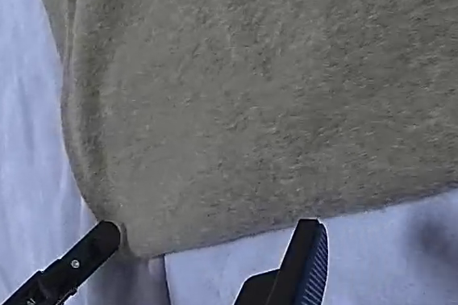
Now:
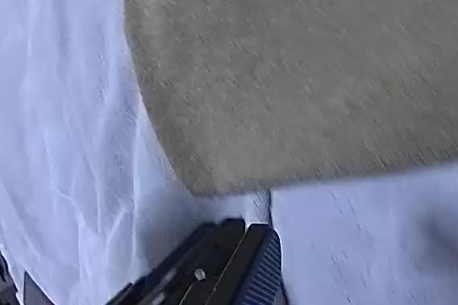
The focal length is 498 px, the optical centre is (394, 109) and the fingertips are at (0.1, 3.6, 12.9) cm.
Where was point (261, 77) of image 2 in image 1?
[141, 173]
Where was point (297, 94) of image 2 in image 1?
[158, 186]
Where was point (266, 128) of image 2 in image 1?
[148, 210]
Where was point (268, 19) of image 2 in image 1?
[140, 133]
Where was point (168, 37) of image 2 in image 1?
[87, 146]
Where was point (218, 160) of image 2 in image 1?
[128, 235]
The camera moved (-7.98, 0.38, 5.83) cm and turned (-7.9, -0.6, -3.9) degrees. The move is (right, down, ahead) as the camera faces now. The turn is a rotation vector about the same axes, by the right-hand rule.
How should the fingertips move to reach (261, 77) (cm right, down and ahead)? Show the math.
In image 1: (141, 173)
Lens distortion: too large to triangulate
Estimated depth ≈ 17.2 cm
Right of the camera = (x − centre x) × depth ÷ focal length = (261 − 394) × 17.2 ÷ 498 = -4.6 cm
Down from the camera = (y − centre y) × depth ÷ focal length = (77 − 109) × 17.2 ÷ 498 = -1.1 cm
Offset = (right, down, depth) − fingertips = (-4.6, -1.1, 17.2) − (0.1, 3.6, 12.9) = (-4.7, -4.7, 4.3) cm
Between the fingers? no
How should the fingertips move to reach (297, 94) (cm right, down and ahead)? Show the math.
In image 1: (158, 186)
Lens distortion: too large to triangulate
Estimated depth ≈ 16.3 cm
Right of the camera = (x − centre x) × depth ÷ focal length = (297 − 394) × 16.3 ÷ 498 = -3.2 cm
Down from the camera = (y − centre y) × depth ÷ focal length = (94 − 109) × 16.3 ÷ 498 = -0.5 cm
Offset = (right, down, depth) − fingertips = (-3.2, -0.5, 16.3) − (0.1, 3.6, 12.9) = (-3.3, -4.1, 3.4) cm
Between the fingers? no
